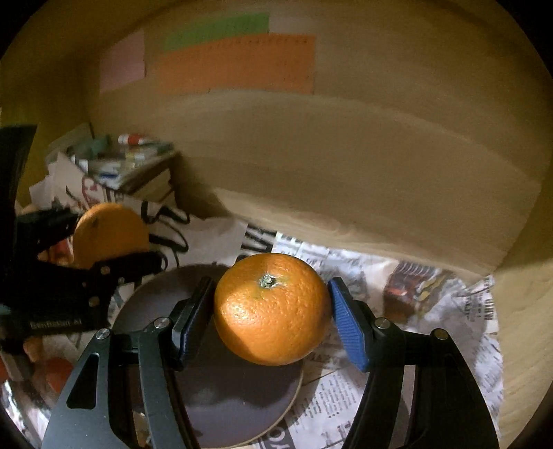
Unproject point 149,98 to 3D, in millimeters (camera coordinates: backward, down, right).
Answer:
(-230, -189, -175)

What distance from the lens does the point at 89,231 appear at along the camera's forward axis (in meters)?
0.11

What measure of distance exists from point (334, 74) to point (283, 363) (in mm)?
223

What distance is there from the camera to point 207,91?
204 mm

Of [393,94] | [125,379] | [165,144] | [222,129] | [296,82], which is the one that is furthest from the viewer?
[165,144]

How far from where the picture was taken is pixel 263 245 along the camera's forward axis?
0.29m

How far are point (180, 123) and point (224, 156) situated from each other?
8.1cm

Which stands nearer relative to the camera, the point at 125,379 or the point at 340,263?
the point at 125,379

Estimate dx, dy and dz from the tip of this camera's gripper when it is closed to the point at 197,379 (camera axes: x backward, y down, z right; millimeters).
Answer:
(-22, 101, -67)

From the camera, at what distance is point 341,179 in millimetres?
216

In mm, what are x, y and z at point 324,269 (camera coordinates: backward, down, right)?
(-270, 53, 70)

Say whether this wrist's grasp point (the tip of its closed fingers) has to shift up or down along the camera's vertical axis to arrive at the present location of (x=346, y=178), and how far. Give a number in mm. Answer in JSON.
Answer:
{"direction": "up", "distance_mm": 90}

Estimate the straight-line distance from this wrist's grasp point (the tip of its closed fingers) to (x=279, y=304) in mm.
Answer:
41

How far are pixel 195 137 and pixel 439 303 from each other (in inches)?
16.02

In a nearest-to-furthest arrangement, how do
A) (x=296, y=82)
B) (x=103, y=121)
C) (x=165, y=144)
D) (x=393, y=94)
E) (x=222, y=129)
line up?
(x=393, y=94) < (x=296, y=82) < (x=222, y=129) < (x=165, y=144) < (x=103, y=121)

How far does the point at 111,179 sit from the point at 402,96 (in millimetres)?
321

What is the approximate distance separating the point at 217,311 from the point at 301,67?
8.26 inches

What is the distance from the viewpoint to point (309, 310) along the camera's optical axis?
8.9 cm

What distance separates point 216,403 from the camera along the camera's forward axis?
0.442 ft

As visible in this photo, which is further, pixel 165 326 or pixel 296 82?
pixel 296 82

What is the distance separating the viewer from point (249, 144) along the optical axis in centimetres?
23.1

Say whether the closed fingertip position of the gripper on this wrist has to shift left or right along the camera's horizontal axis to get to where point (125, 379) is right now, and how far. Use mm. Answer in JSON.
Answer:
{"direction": "left", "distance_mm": 55}

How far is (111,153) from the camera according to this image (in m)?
0.26

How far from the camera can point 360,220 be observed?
0.772ft

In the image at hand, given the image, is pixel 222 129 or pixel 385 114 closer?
pixel 385 114

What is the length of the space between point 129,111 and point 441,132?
0.42m

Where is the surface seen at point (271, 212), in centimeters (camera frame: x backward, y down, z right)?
(-27.7, -2.2, 0.1)
